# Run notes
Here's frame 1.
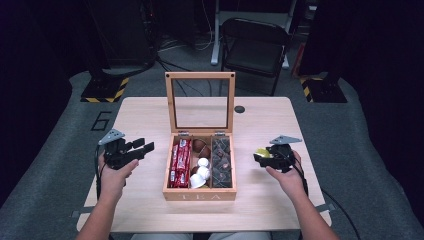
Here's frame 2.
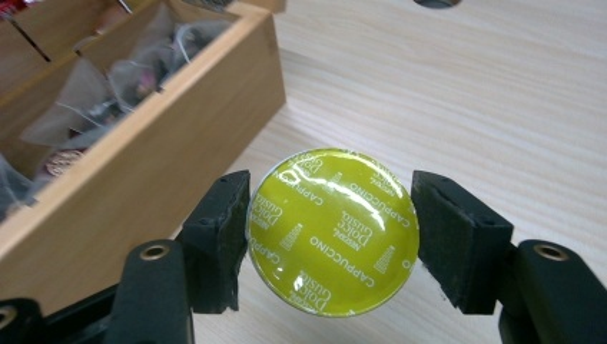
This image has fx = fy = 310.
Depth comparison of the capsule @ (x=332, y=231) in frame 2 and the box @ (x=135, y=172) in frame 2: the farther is the box.
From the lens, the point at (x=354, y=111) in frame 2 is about 233 mm away.
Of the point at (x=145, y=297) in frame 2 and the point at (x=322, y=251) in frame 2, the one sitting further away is the point at (x=322, y=251) in frame 2.
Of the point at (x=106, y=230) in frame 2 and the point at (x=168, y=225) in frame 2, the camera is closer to the point at (x=106, y=230) in frame 2.
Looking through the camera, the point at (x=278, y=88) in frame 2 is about 222 mm away.
